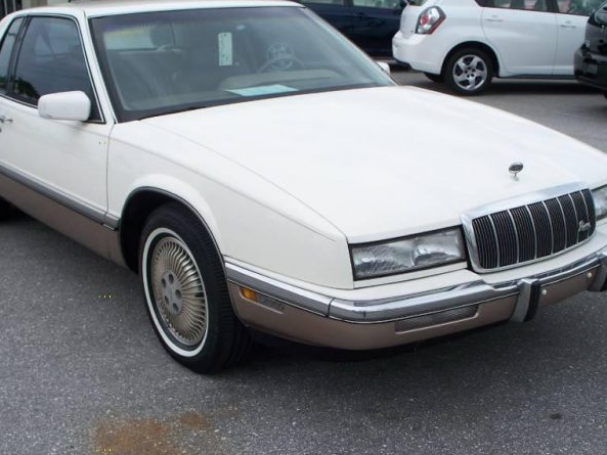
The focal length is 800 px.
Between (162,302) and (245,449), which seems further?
(162,302)

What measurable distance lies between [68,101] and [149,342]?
122 cm

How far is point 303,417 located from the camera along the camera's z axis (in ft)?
10.5

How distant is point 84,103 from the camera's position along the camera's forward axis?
3864 millimetres

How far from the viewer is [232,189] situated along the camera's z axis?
10.1ft

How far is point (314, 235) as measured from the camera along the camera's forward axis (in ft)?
9.26

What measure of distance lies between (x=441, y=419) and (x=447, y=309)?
1.83 ft

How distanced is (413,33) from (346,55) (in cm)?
742

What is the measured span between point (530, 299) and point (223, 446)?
1.28 meters

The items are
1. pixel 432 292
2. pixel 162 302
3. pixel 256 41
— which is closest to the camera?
pixel 432 292

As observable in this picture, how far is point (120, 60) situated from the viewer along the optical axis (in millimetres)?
4058

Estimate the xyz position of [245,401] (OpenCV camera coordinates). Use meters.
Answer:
(-0.24, 0.72, 3.32)

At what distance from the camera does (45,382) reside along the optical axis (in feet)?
11.5

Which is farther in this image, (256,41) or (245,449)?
(256,41)

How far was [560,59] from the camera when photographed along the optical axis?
457 inches

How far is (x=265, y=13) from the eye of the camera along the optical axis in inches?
182

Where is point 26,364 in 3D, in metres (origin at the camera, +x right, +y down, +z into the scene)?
(-1.28, 0.63, 3.68)

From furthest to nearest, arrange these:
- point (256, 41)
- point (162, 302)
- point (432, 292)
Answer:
point (256, 41) > point (162, 302) > point (432, 292)

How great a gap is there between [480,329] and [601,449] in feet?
2.01

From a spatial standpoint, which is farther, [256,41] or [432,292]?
[256,41]

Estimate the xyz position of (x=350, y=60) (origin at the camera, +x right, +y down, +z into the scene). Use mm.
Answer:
(273, -967, 4674)

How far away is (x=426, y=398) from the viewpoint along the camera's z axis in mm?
3327

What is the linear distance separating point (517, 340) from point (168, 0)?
2.69 metres
